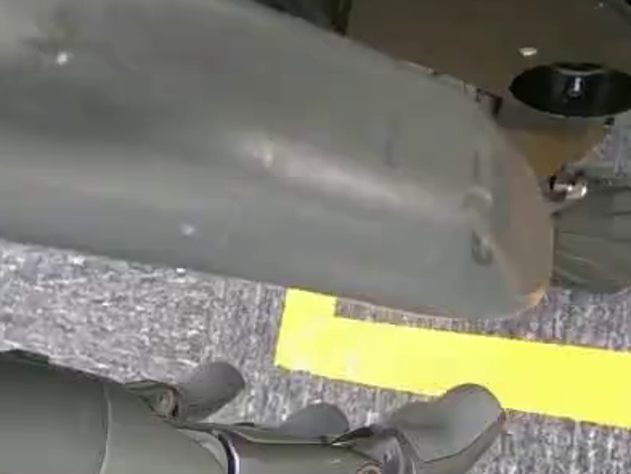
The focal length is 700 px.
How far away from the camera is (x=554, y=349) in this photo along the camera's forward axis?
0.594 metres

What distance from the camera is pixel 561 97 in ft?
0.919

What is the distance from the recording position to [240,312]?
747mm

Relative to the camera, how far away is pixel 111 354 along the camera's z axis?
2.668 ft

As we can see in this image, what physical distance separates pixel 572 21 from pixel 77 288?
75.7 centimetres

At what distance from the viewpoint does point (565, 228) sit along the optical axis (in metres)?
0.610

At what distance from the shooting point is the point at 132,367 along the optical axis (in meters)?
0.796

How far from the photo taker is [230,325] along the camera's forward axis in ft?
2.452

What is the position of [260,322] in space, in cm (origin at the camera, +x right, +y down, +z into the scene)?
(-5.7, 8.9, 73.3)

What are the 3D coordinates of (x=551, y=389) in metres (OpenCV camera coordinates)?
(0.200, 0.129, 0.587)

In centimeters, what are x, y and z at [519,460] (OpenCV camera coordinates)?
(17.2, 18.8, 58.4)

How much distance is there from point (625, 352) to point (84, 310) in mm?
604

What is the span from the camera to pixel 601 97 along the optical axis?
27.5 centimetres

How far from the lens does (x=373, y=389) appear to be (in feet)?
2.155
